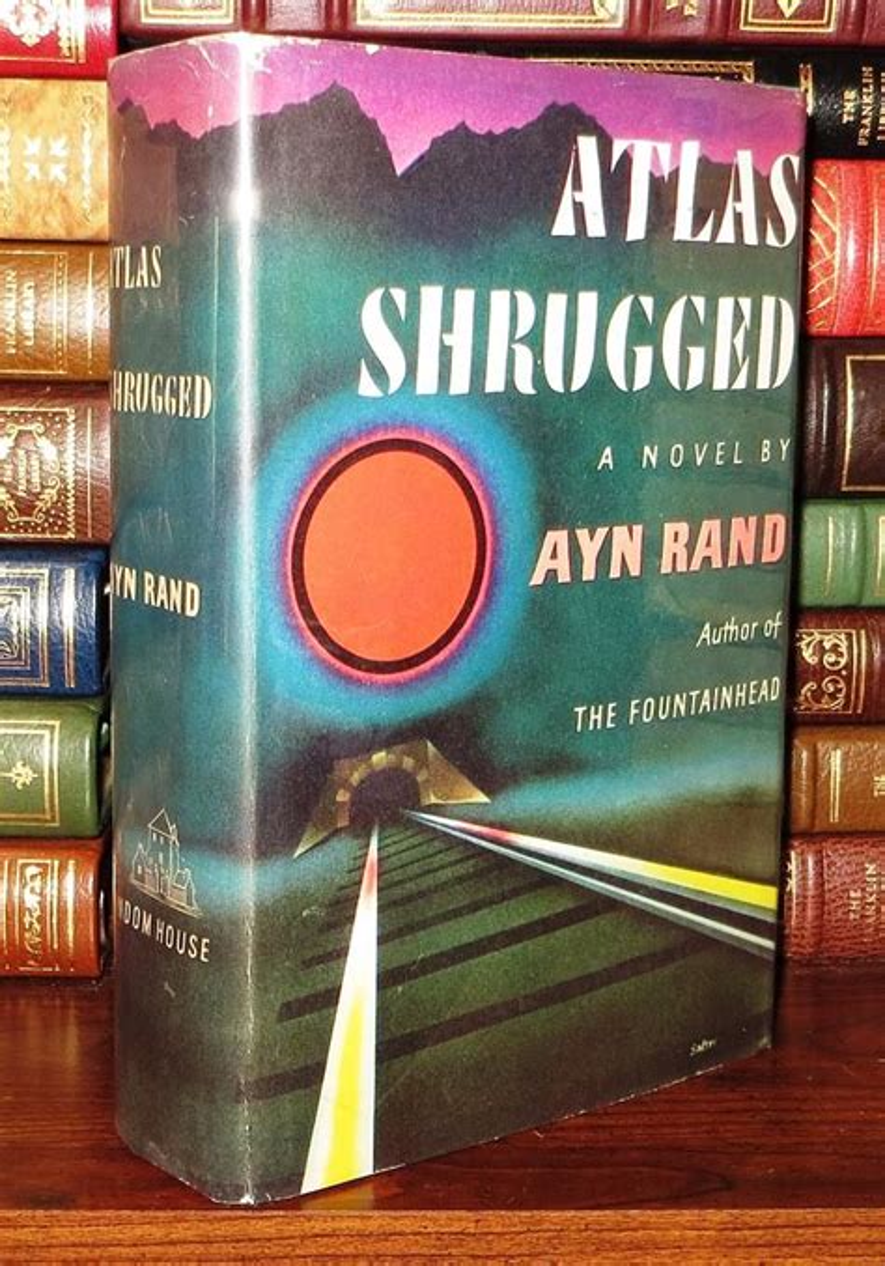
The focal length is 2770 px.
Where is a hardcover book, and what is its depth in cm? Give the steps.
Position in the image: (437, 596)
Opposite edges: (409, 1156), (475, 64)
Size in pixels = sqrt((475 - 409)^2 + (1156 - 64)^2) = 1094 px
Actual size ≈ 21.5 cm
Depth = focal length * actual size / size in pixels = 2770 * 21.5 / 1094 = 54.4 cm
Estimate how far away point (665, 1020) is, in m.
0.595
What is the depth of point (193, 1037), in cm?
54.3
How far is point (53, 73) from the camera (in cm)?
62.9
